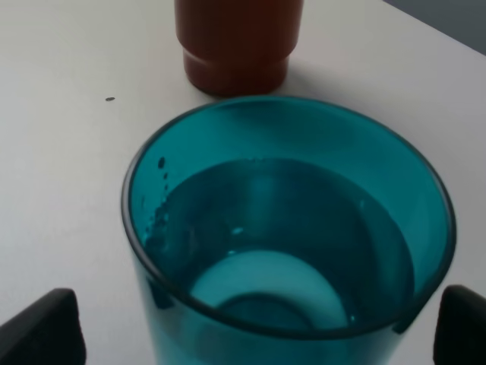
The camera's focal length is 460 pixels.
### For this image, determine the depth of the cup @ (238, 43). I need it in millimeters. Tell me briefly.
Estimated at 264 mm.

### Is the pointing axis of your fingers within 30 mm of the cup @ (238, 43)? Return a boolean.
false

